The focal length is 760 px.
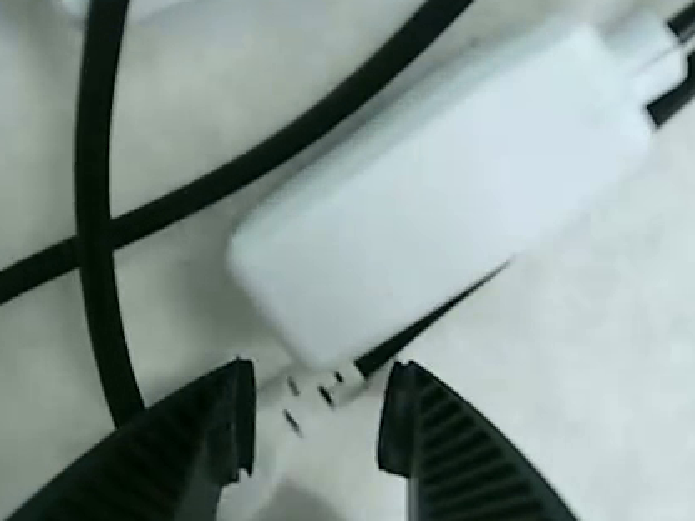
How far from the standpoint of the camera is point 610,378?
12.7 centimetres

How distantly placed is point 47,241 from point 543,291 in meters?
0.079

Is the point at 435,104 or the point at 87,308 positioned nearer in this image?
the point at 435,104

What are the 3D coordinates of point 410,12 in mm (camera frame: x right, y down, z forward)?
(8, -33, 105)

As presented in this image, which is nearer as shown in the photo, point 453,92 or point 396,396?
point 453,92

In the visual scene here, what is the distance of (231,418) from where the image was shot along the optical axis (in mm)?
116

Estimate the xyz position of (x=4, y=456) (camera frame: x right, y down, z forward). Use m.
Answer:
(-0.064, 0.037, 0.137)

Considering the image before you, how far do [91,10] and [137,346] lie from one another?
0.192 ft

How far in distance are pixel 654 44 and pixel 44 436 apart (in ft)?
0.383

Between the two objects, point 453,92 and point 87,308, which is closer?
point 453,92

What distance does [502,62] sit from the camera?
93 mm

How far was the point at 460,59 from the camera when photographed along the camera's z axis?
0.337 feet

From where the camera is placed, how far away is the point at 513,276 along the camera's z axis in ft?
0.397

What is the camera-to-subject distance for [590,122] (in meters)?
0.094

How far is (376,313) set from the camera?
103 mm

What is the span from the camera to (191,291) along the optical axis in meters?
0.122

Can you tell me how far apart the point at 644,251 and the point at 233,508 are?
3.30 inches

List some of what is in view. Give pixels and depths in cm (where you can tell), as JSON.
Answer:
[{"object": "white two-prong plug", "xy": [311, 383]}, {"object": "white outlet socket", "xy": [453, 204], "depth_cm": 9.7}]
